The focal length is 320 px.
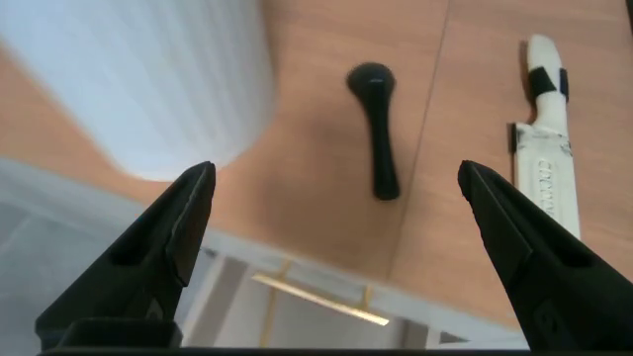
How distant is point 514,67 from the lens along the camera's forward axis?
0.34m

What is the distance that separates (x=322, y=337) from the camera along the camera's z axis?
0.58 m

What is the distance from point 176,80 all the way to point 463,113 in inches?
10.03

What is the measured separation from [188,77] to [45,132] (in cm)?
21.4

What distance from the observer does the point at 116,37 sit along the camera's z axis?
0.485 feet

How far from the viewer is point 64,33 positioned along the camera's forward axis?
5.47 inches

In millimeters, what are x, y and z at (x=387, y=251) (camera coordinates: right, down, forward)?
(54, 56, 243)

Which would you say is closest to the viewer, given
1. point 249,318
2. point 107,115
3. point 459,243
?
point 107,115

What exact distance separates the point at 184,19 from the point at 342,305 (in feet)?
1.00

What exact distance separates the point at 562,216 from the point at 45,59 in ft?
1.11

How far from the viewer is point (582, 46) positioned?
1.185 ft

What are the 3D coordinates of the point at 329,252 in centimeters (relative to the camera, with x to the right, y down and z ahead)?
(1.1, 5.6, 24.4)

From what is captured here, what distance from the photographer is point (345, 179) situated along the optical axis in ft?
0.90

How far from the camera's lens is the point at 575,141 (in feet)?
0.96

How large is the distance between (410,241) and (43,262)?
1.24 m

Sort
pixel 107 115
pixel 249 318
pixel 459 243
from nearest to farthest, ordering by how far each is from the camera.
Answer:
1. pixel 107 115
2. pixel 459 243
3. pixel 249 318

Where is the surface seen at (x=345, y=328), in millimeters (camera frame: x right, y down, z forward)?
(54, 272, 582)

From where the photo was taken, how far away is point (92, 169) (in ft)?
0.92

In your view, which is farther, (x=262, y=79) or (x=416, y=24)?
(x=416, y=24)

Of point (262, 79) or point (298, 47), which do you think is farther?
point (298, 47)

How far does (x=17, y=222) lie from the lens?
1032mm

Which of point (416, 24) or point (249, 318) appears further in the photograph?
point (249, 318)

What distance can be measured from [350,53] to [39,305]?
3.902ft
